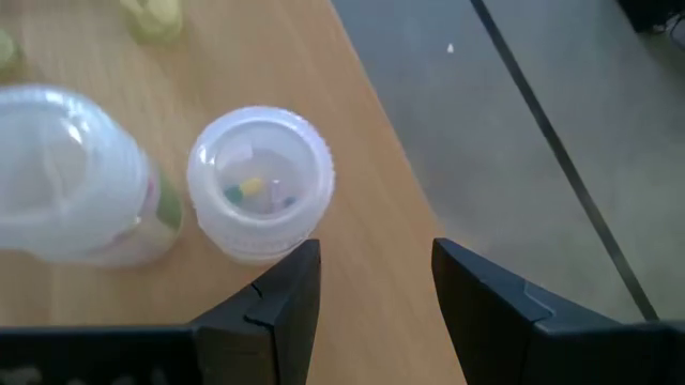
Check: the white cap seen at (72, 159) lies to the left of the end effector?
Yes.
